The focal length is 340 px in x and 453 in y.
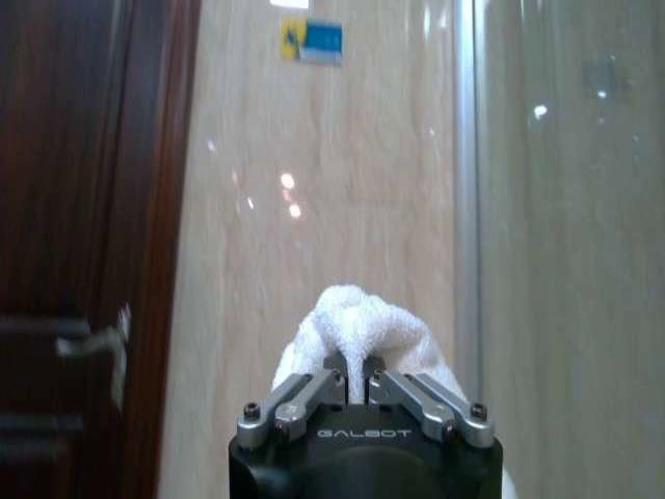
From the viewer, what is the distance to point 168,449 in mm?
567

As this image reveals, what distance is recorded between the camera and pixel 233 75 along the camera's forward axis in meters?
0.659

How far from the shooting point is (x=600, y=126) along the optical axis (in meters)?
0.820

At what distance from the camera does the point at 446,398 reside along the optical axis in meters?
0.148

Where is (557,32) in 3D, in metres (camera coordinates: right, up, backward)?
(0.564, 0.424, -0.847)

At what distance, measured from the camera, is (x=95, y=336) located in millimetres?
670

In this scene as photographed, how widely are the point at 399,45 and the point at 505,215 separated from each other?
33.8 centimetres

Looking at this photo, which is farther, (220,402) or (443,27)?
(443,27)

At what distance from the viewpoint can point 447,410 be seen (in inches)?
5.38

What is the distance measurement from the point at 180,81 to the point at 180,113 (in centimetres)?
4.8

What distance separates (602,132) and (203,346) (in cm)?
98.2

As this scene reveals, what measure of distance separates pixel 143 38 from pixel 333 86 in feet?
1.468

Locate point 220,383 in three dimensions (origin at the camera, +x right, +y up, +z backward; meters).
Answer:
(-0.203, -0.169, -0.588)

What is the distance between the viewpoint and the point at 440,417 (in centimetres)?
13.2

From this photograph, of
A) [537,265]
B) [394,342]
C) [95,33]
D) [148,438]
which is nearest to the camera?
[394,342]

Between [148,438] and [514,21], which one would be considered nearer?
[148,438]

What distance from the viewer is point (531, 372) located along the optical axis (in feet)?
2.041

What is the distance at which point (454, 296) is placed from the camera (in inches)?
25.31

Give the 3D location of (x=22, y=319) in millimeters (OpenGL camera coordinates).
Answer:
(-626, -98, -662)

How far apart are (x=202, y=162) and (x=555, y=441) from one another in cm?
77.8

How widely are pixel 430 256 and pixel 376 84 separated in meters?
0.282

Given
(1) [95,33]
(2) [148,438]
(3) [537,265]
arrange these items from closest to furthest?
(2) [148,438] → (3) [537,265] → (1) [95,33]

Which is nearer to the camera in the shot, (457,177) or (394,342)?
(394,342)
